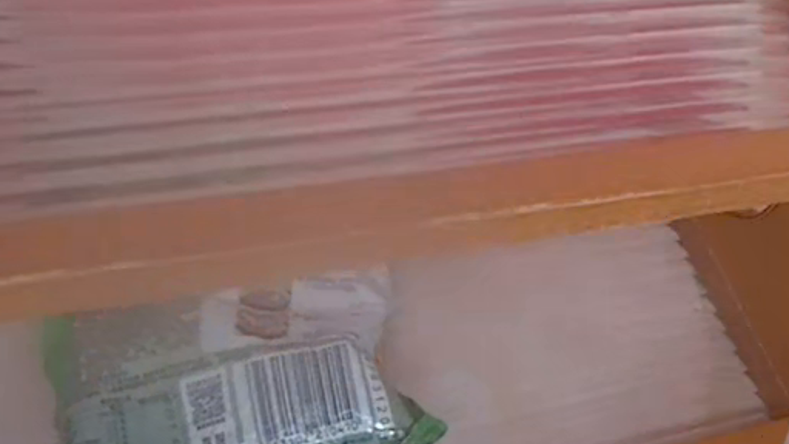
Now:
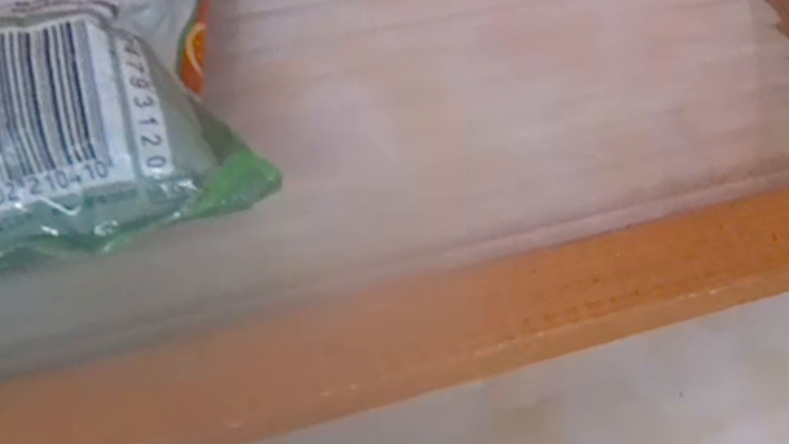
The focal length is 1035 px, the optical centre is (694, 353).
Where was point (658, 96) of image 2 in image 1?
[649, 376]
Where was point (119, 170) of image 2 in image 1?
[363, 425]
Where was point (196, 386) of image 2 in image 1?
out of view
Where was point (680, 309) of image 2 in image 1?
out of view
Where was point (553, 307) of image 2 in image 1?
out of view
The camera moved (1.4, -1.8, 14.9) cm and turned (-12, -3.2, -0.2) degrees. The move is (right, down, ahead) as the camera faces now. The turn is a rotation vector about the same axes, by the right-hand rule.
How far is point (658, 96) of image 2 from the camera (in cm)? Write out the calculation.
Match in image 1: (649, 376)
Lens distortion: small, but non-square pixels can throw off triangulation
Estimated depth ~ 25.6 cm
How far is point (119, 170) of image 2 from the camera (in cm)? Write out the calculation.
Match in image 1: (363, 425)
Lens distortion: small, but non-square pixels can throw off triangulation
Estimated depth ~ 18.1 cm
